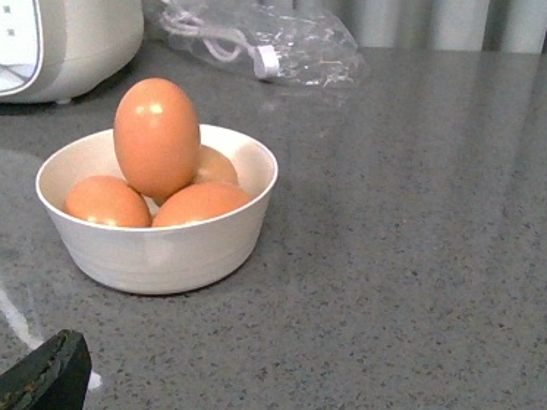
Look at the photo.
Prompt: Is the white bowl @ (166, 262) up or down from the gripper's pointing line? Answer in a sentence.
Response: It's down in the gripper's frame.

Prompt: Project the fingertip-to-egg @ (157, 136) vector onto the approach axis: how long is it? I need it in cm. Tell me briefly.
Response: Close to 18.2 centimetres.

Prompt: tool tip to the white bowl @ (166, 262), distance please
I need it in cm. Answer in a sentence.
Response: I'd put it at 16.9 centimetres.

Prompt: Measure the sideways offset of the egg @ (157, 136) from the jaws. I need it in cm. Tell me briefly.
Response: 6.1 centimetres to the left or so.

